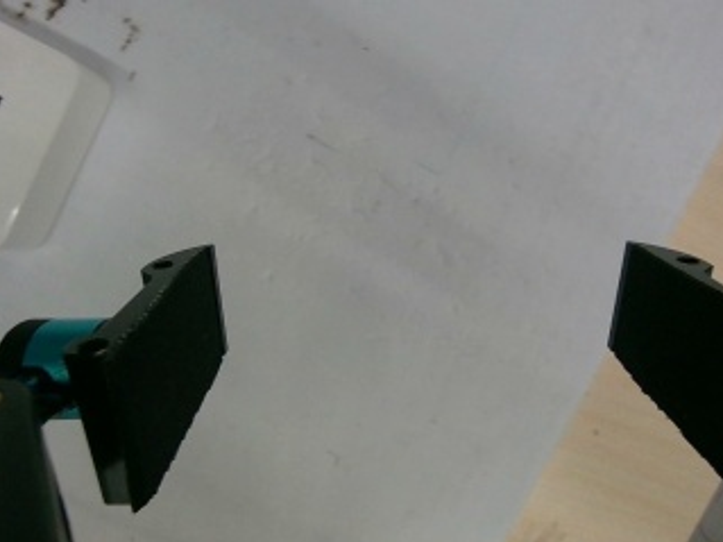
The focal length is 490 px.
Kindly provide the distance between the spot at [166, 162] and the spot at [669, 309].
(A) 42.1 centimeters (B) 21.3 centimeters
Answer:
B
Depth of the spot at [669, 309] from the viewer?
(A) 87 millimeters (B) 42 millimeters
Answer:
A
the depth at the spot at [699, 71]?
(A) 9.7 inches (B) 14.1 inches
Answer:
A
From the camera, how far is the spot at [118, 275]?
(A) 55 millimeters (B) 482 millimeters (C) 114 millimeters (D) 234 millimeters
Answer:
D
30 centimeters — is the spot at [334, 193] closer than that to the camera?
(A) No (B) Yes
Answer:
B
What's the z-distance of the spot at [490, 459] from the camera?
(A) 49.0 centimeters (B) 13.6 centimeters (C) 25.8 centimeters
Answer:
C
